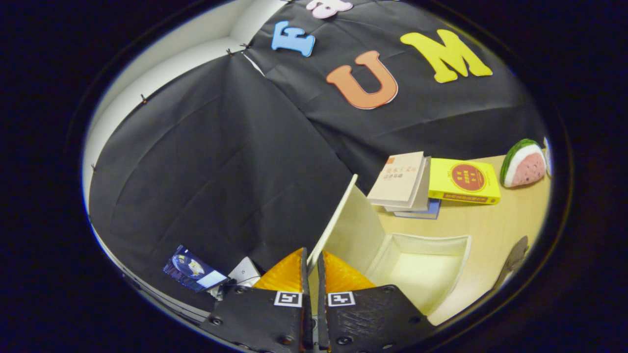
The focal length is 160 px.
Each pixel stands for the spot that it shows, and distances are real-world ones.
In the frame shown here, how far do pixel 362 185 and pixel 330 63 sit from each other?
3.074 feet

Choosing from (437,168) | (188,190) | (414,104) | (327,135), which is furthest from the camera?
(327,135)

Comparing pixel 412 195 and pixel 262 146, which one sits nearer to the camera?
pixel 412 195

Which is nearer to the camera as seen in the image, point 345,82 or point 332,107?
point 345,82

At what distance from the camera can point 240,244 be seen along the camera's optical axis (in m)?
0.77

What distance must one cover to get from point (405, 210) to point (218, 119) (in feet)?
3.34

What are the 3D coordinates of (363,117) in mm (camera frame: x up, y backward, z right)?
(374, -766, 239)

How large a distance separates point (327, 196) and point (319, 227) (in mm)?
229

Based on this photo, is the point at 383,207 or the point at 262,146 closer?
the point at 383,207

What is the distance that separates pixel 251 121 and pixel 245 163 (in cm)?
27.4

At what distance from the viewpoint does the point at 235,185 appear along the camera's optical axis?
0.76 metres

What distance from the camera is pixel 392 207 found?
525mm

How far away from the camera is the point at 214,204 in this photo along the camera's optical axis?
27.76 inches

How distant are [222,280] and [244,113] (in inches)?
43.29

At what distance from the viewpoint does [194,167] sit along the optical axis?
0.64 meters

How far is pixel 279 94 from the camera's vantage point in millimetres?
855

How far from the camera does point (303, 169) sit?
90.8cm

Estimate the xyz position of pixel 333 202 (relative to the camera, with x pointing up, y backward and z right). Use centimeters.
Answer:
(-16.9, -98.1, 9.3)

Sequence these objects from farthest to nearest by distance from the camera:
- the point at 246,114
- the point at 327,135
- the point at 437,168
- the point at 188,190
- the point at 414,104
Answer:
the point at 327,135 > the point at 246,114 > the point at 188,190 > the point at 414,104 > the point at 437,168

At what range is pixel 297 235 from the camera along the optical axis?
89.1cm

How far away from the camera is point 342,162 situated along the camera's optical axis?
3.405 ft

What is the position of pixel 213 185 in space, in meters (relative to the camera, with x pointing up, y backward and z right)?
(-0.038, -0.699, -0.555)

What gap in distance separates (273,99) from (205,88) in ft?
1.57
